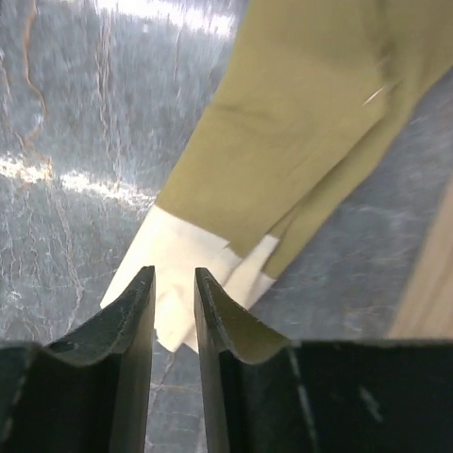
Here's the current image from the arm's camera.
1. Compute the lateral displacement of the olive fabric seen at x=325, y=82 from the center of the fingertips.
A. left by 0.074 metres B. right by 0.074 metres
B. right by 0.074 metres
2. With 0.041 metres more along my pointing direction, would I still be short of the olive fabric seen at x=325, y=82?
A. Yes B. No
A. Yes
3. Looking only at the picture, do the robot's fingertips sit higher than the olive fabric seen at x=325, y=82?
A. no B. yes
A. no
